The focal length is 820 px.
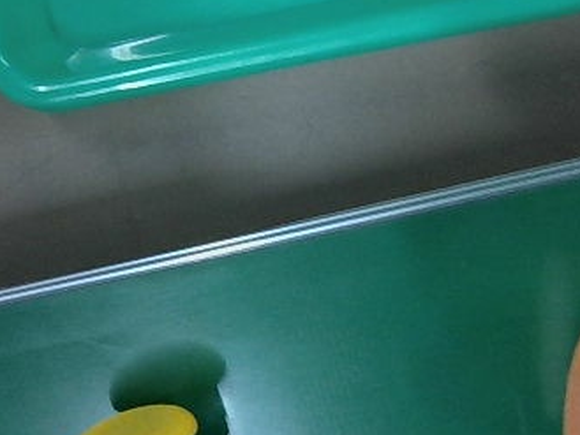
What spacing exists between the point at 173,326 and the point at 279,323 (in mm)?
33

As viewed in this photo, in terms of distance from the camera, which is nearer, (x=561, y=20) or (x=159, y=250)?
(x=561, y=20)

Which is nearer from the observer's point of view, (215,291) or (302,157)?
(215,291)

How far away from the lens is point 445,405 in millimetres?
245

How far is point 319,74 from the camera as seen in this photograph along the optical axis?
300 mm

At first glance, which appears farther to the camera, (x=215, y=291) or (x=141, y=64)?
(x=141, y=64)

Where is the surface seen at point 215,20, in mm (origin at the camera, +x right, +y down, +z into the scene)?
(-27, -72, 300)

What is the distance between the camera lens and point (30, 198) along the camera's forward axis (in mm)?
330

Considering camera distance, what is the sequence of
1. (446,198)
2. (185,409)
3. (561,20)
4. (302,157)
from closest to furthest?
(446,198), (185,409), (561,20), (302,157)

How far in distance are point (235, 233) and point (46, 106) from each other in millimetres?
83

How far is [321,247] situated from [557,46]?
0.382ft

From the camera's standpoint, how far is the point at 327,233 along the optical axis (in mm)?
242

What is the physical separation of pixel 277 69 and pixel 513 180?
0.09 meters

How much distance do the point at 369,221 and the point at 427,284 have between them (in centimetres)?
2.5

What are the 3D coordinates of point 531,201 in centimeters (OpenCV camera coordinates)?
(6.8, -0.4, 23.0)

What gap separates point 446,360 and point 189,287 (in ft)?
0.27

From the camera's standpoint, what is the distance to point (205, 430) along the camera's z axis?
0.26 meters

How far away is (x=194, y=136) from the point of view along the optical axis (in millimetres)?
313

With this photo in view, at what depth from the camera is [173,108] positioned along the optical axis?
31.2 cm

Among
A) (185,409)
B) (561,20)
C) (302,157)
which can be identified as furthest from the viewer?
(302,157)

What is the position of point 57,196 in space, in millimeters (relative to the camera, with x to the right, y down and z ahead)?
(-92, -8, 328)

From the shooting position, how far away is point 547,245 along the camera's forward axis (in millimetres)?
232

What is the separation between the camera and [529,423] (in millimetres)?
242
